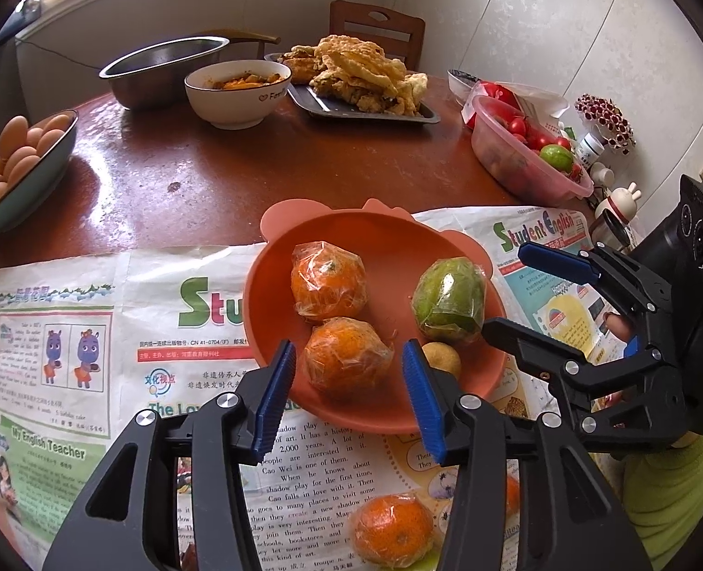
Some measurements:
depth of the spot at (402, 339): 17 cm
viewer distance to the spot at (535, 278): 24 cm
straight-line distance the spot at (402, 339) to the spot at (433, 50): 120 cm
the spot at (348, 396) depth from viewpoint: 13 cm
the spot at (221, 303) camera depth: 15 cm
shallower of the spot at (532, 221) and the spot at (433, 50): the spot at (532, 221)
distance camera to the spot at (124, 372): 12 cm
